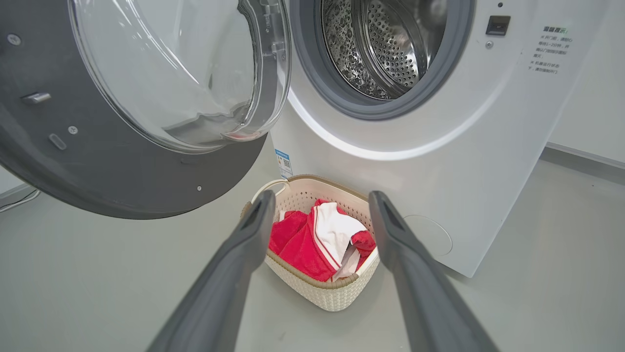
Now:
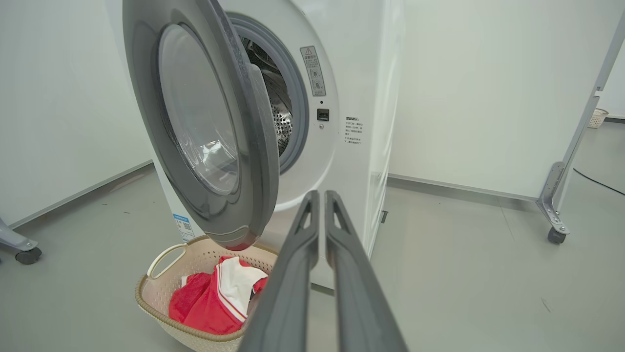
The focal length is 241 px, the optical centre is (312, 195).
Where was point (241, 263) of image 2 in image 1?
[338, 210]
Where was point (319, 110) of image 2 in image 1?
[493, 18]
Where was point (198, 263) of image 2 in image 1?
[296, 201]
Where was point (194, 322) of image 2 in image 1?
[288, 257]
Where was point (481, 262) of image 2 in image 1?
out of view
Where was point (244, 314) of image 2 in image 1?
[338, 262]
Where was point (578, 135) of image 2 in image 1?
out of view
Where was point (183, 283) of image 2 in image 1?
[281, 218]
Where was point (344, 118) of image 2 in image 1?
[541, 29]
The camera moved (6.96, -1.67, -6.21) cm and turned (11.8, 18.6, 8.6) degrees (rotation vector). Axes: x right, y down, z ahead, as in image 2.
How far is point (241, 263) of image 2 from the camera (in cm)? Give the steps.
In image 1: (338, 210)
Lens distortion: small
With the camera's turn undone = (338, 210) rotated by (-11.8, -18.6, -8.6) degrees = (264, 264)
Disparity in x = 264 - 241 = 23 px
Pixels from centre = 264 - 312 = -48 px
Depth = (focal length * move right - pixels from centre * move ahead) / disparity = (241 * 6.96 - (-48) * (-6.21)) / 23 = (1677.36 - 298.08) / 23 = 1379.28 / 23 = 60.0 cm
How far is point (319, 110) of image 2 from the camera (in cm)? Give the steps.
In image 1: (493, 18)
Lens distortion: too large to triangulate
Depth ~ 42.0 cm
